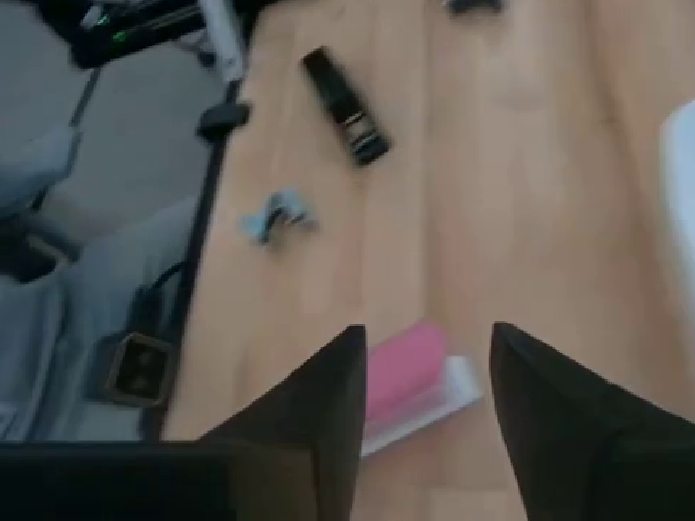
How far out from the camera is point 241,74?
0.507 m

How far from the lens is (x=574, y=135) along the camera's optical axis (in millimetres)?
312

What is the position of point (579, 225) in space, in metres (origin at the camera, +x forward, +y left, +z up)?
(0.284, -0.146, 0.022)

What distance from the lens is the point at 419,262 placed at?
0.321m

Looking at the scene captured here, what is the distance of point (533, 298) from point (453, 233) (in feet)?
0.234

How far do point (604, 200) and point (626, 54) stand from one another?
12.3cm

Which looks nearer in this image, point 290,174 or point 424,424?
point 424,424

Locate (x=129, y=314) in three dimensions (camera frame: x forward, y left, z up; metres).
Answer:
(0.360, 0.160, -0.040)

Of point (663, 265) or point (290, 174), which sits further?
point (290, 174)

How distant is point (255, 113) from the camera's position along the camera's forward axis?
46.8 cm

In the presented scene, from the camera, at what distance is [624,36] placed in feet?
1.075

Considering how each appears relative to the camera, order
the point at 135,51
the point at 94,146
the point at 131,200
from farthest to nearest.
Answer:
the point at 94,146 > the point at 131,200 > the point at 135,51

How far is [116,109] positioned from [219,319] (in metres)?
1.972

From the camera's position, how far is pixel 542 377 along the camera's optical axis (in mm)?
75

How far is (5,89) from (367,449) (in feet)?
10.019

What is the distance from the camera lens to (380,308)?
319 millimetres

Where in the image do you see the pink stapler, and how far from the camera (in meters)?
[411,366], 0.219 meters

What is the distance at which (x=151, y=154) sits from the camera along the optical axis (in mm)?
1773
